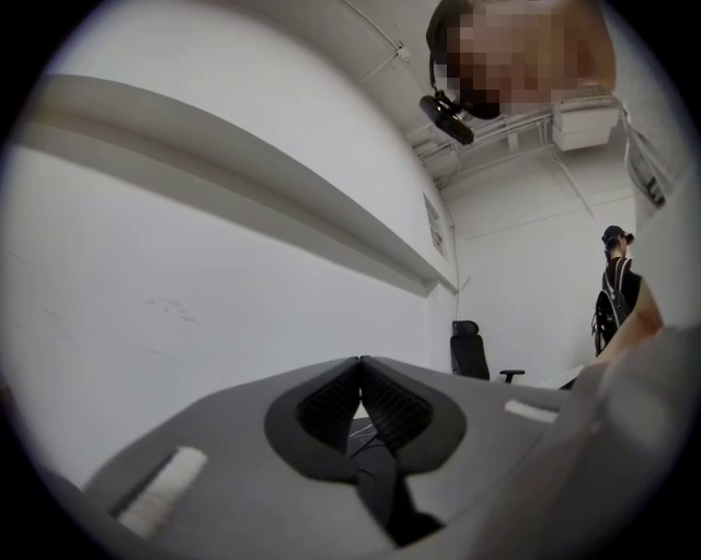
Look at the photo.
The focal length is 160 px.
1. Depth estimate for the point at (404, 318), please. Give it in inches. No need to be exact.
That's 37 in.
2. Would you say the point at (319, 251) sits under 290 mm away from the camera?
No
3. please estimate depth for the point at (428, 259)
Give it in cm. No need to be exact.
Approximately 96 cm.
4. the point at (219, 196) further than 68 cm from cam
No
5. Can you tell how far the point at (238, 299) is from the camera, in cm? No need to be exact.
Looks like 37 cm.
